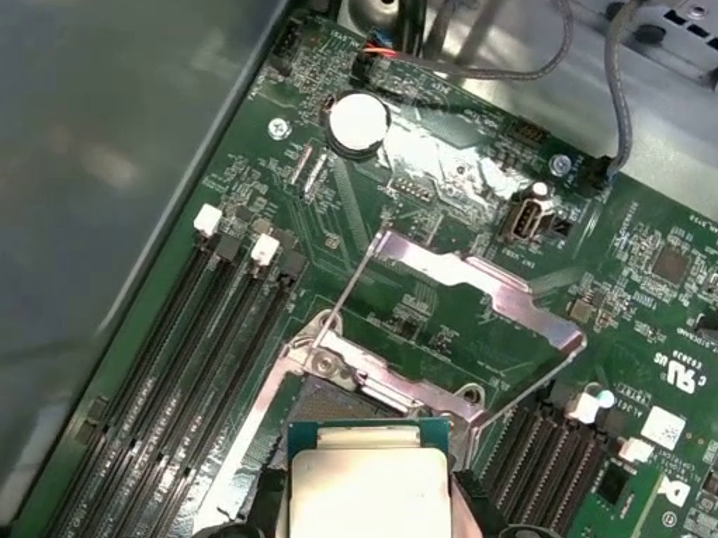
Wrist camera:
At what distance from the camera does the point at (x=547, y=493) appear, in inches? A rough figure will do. Roughly 7 in
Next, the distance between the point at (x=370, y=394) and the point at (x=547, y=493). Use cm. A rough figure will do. Roughly 7 cm
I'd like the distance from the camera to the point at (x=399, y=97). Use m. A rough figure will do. Roughly 0.20 m
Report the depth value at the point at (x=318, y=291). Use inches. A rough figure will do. Roughly 8 in
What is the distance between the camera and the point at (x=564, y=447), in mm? Roughly 192 mm
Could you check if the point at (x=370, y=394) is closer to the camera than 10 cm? No
